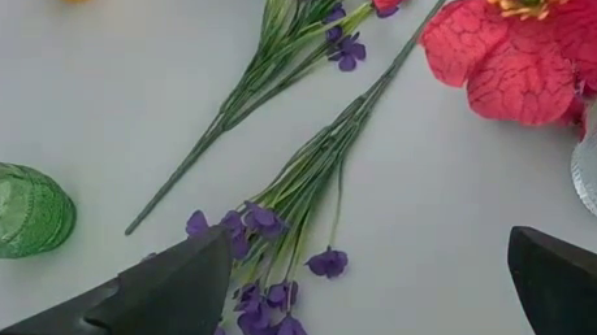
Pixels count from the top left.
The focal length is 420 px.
The camera sees the spot at pixel (x=409, y=55) at a depth of 35.7 cm.
Of the spot at pixel (x=43, y=196) and the spot at pixel (x=372, y=322), the one in front from the camera's view is the spot at pixel (x=372, y=322).
From the camera's viewpoint, the farther of the spot at pixel (x=336, y=24) and the spot at pixel (x=463, y=166) is the spot at pixel (x=336, y=24).
The estimated depth of the spot at pixel (x=133, y=135) from the camera is 40.0 cm.
The estimated depth of the spot at pixel (x=247, y=94) from the camera is 38.0 cm.
A straight line from the spot at pixel (x=133, y=135) to the spot at pixel (x=43, y=196) would be 8.9 cm long.
